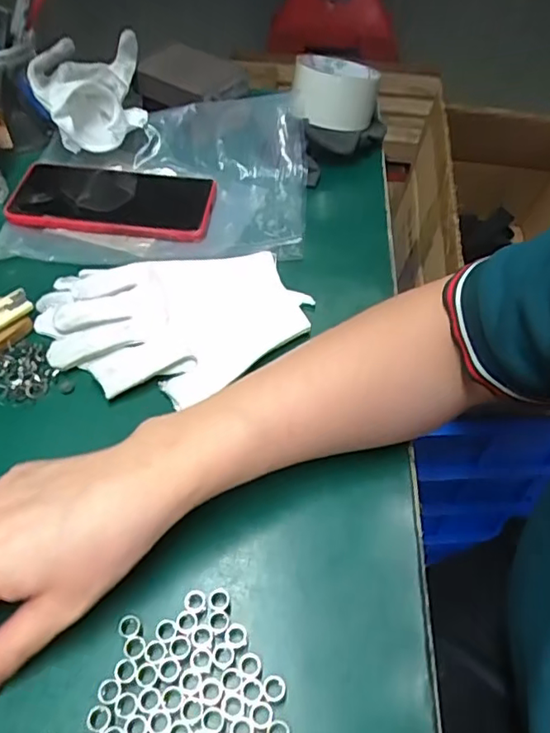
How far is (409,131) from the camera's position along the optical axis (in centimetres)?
189.6

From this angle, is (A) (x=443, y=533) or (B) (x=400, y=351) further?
(A) (x=443, y=533)

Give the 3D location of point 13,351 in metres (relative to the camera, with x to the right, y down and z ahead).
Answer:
(-0.176, -0.010, 0.384)

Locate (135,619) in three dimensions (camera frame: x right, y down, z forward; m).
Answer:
(-0.068, 0.123, 0.275)

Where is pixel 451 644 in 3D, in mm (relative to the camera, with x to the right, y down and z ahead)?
(105, 165, 336)

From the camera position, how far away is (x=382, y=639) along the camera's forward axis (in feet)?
0.903

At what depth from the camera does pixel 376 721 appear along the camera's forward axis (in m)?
0.252

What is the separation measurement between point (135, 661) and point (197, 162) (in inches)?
16.19

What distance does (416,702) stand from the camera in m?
0.256

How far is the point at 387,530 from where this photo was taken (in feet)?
1.027

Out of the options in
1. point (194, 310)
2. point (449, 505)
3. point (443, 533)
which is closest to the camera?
point (194, 310)

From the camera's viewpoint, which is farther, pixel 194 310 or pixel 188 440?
pixel 194 310

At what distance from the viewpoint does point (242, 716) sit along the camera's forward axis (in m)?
0.247

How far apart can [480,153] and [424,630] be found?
63.6 centimetres

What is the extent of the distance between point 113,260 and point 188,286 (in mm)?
74

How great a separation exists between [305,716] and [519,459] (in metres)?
0.537

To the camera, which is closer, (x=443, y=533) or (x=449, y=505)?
(x=449, y=505)

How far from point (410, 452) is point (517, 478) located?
1.494ft

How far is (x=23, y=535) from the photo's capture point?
243 mm

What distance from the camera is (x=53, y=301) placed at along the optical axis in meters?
0.409

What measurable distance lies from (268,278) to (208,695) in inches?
10.94

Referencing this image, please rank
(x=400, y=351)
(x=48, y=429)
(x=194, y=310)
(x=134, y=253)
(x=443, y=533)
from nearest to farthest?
1. (x=400, y=351)
2. (x=48, y=429)
3. (x=194, y=310)
4. (x=134, y=253)
5. (x=443, y=533)

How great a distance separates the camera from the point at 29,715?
25.3 centimetres
